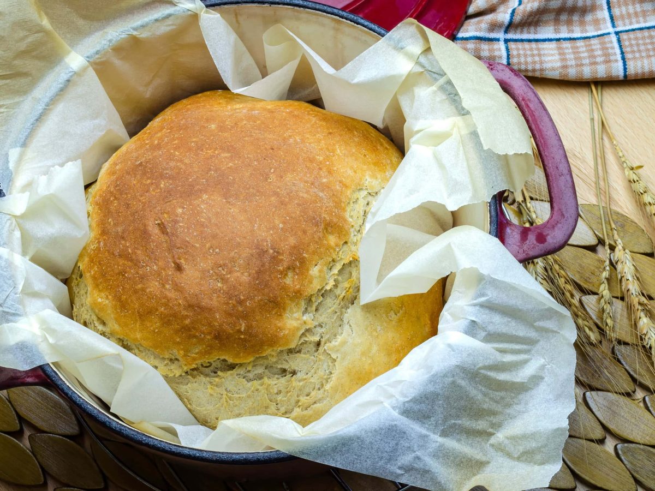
(1) Estimate the camera's range to the round bread loaf at (246, 256).
Options: 56.0 cm | 93.6 cm
Solution: 56.0 cm
(2) Find out if the pot handle at (553, 172) is farther than 23 cm from the camera
Options: No | Yes
Solution: Yes
(3) Straight-line distance, the round bread loaf at (246, 256) to the pot handle at (553, 172)?
Options: 4.0 cm | 8.6 cm | 18.4 cm
Solution: 18.4 cm
(4) Depth to the surface at (271, 171), please.
Options: 32.4 cm | 58.0 cm | 18.1 cm
Solution: 58.0 cm
(5) Find the distance between the surface at (269, 165) and the camera.
Options: 37.8 cm | 138.0 cm | 58.2 cm | 89.6 cm
Solution: 58.2 cm
